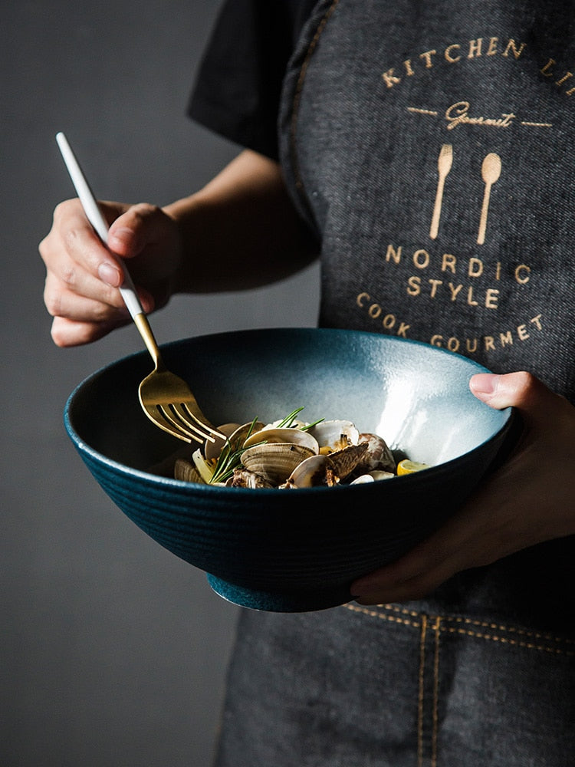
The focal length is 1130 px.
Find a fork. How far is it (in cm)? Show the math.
Pixel: (162, 380)
Edges: (58, 134), (189, 440)
Apparent size = sqrt((189 - 58)^2 + (440 - 134)^2) = 333 px
Real size: about 17.9 cm
Depth = focal length * real size / apparent size = 1130 * 17.9 / 333 = 60.7 cm
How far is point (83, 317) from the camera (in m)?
0.650
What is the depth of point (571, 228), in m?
0.624
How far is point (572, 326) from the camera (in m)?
0.623
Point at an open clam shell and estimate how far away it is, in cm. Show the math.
Pixel: (284, 438)
Edges: (248, 437), (317, 440)
Apparent size = sqrt((317 - 248)^2 + (440 - 437)^2) = 69 px
Real size: about 3.6 cm
Depth = focal length * real size / apparent size = 1130 * 3.6 / 69 = 59.0 cm
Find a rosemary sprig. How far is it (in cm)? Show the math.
Pixel: (237, 452)
Edges: (209, 481), (303, 409)
Apparent size = sqrt((303 - 209)^2 + (481 - 409)^2) = 118 px
Real size: about 6.0 cm
Depth = focal length * real size / apparent size = 1130 * 6.0 / 118 = 57.5 cm
